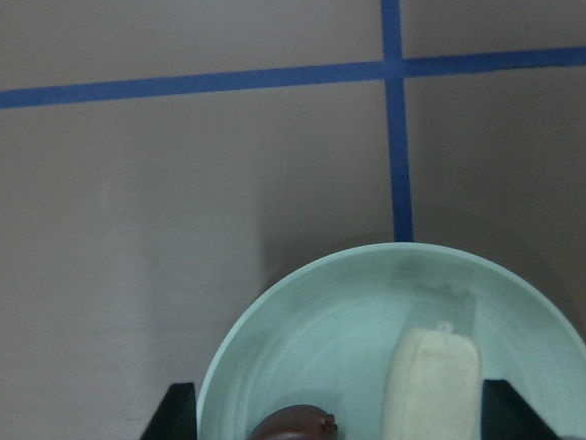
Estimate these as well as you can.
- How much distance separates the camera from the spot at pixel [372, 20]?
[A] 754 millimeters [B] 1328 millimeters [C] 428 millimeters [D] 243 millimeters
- D
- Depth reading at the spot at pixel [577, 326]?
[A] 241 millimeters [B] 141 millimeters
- A
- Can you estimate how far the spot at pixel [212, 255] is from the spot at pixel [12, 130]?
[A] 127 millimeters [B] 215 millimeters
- A
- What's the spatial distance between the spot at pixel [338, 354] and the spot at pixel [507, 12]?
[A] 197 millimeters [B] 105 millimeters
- A
